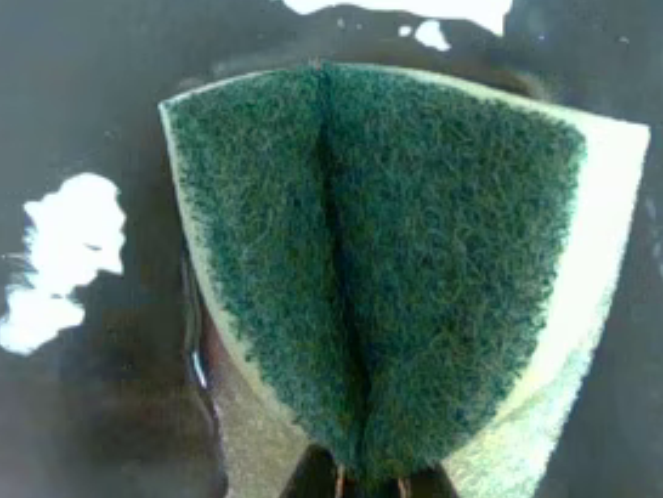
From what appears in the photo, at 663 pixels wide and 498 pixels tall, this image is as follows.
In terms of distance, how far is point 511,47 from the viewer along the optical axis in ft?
0.344

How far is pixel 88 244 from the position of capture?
4.28 inches

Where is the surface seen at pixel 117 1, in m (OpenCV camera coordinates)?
(-0.028, -0.033, 0.104)

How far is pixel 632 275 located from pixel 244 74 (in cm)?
6.1

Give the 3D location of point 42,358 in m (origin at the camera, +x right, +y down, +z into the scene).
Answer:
(-0.039, 0.015, 0.111)

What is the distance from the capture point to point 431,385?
3.68 inches

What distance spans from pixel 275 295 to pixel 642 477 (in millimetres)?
61

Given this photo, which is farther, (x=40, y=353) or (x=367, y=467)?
(x=40, y=353)

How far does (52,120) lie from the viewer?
4.18 inches

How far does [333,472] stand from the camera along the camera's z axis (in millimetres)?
85

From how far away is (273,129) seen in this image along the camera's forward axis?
100mm

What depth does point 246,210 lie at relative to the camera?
9.7 cm

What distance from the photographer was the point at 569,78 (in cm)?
10.5

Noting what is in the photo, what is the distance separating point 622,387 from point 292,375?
50 millimetres

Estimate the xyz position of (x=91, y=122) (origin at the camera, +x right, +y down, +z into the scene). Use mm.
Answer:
(-32, -17, 106)

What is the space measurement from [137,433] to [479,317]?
0.052 m

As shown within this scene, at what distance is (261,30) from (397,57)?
0.019 meters

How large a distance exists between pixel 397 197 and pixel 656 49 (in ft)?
0.141

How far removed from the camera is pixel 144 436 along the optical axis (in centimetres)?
11.3
